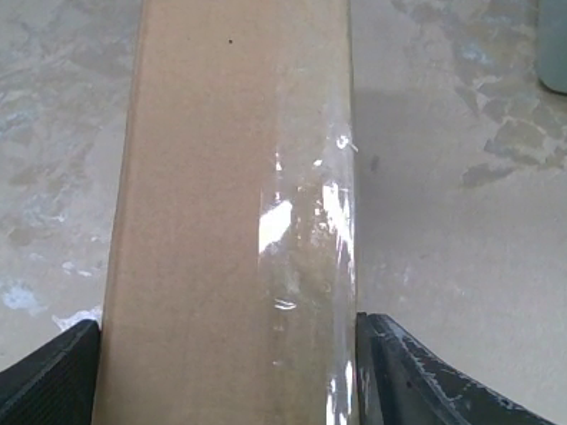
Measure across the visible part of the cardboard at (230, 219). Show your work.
Real size ≈ 5.6 cm
Endpoints: (116, 219), (351, 219)
Apparent size = 351 − 116 = 235 px
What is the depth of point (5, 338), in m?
0.326
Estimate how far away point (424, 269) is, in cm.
34.3
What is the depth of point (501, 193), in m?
0.362
